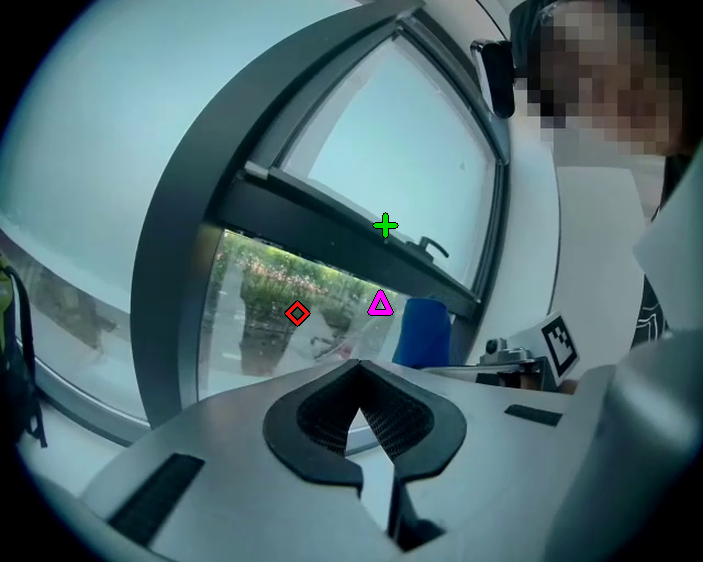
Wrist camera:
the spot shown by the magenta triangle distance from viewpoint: 525 millimeters
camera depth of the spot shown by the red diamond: 393 millimeters
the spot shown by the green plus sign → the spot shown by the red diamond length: 305 millimeters
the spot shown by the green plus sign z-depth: 391 millimeters
